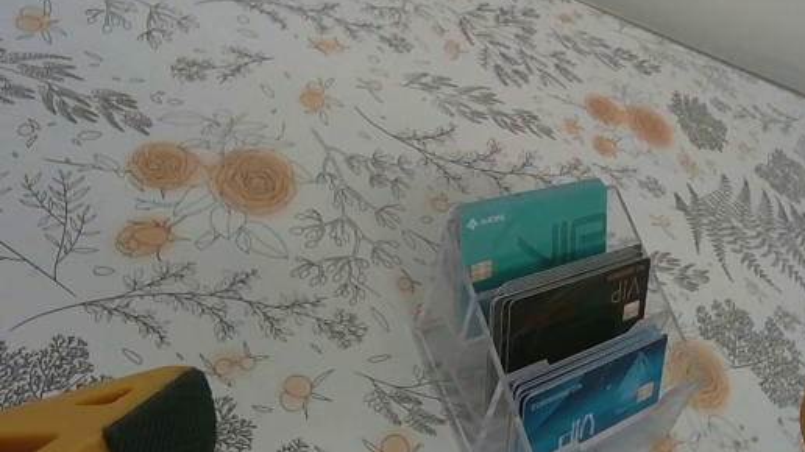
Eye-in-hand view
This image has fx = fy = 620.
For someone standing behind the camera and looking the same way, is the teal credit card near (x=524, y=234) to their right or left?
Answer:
Right.
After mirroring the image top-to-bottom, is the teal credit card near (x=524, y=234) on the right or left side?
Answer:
Right.
